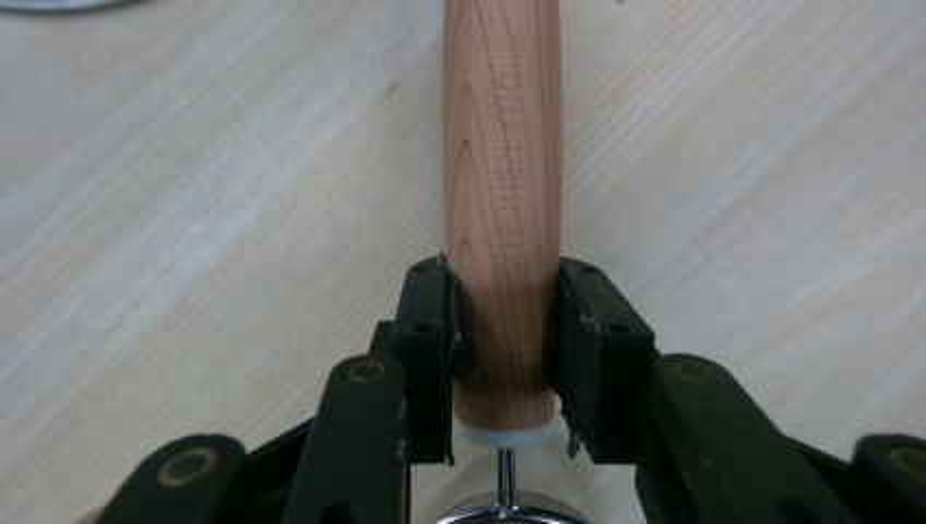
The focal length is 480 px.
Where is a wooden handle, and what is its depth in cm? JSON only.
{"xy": [503, 103], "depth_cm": 8.8}
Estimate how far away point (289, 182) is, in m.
0.12
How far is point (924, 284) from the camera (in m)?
0.14
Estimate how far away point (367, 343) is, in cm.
13.1
